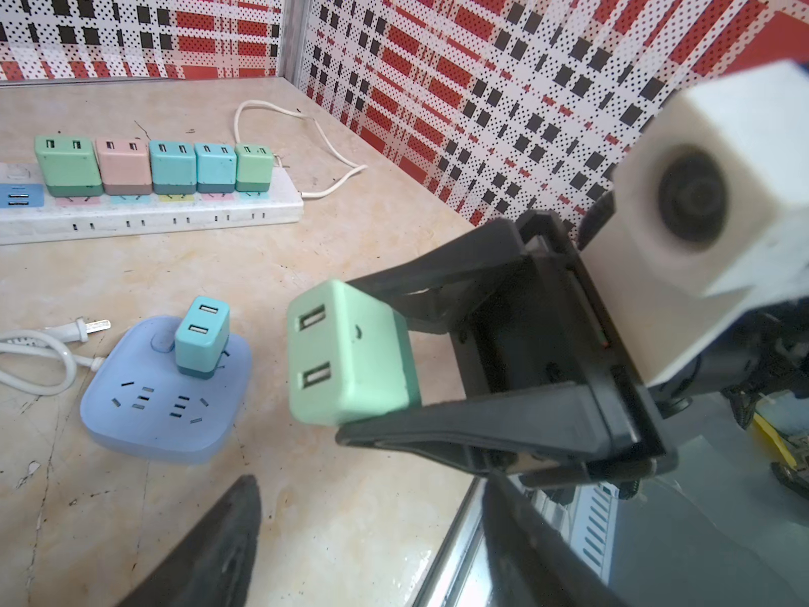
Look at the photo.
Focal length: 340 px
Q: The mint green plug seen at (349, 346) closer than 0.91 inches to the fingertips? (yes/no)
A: no
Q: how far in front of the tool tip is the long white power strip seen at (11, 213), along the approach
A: 234 millimeters
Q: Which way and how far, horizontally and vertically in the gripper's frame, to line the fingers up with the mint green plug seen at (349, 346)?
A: 6 millimeters left; 32 millimeters up
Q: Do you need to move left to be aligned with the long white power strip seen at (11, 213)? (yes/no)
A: yes
